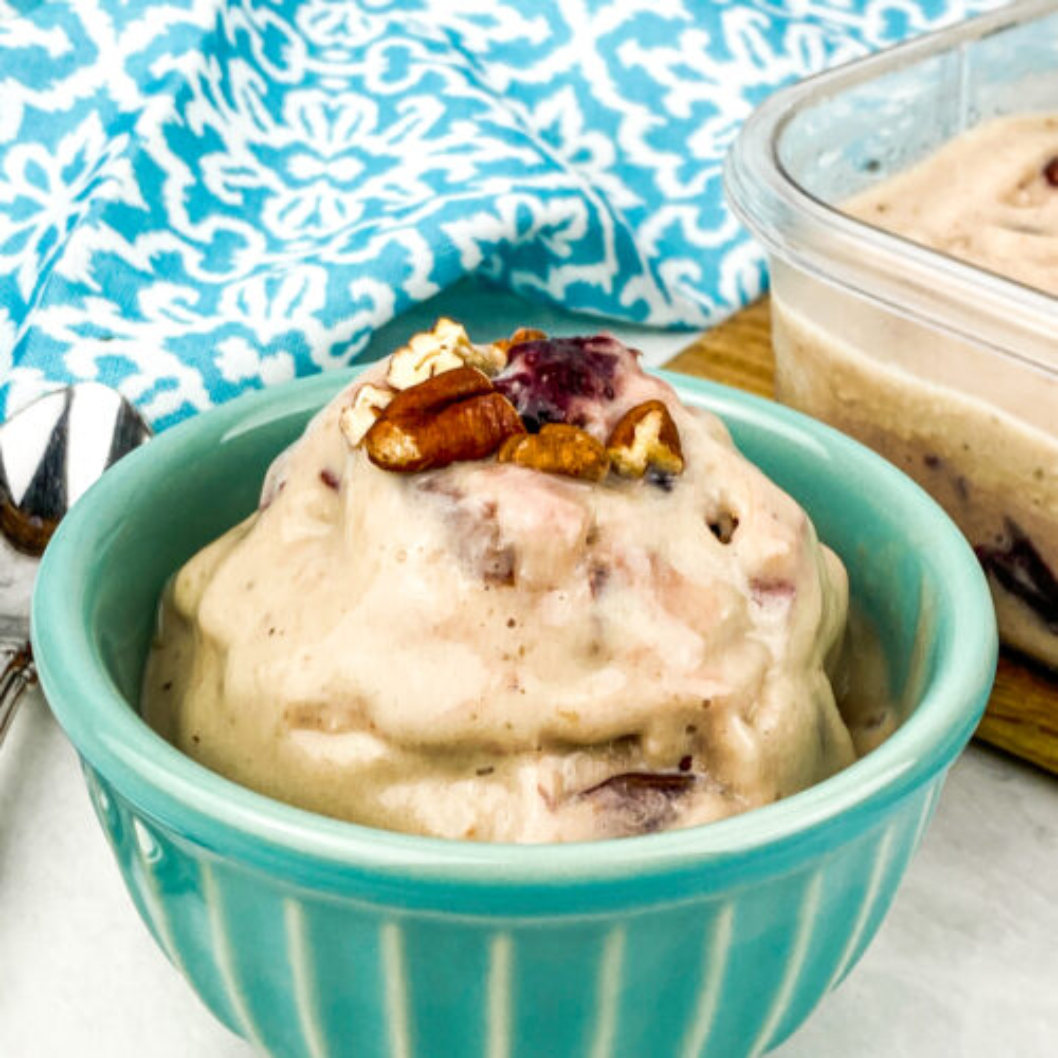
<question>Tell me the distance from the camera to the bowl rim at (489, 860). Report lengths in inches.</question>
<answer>10.5</answer>
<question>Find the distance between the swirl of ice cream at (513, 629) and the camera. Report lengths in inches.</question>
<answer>11.8</answer>
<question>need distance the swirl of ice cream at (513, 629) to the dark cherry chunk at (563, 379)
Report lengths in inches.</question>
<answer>1.5</answer>
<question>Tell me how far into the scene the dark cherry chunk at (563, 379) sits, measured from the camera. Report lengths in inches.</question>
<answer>12.5</answer>
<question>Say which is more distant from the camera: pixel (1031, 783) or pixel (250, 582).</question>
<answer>pixel (1031, 783)</answer>
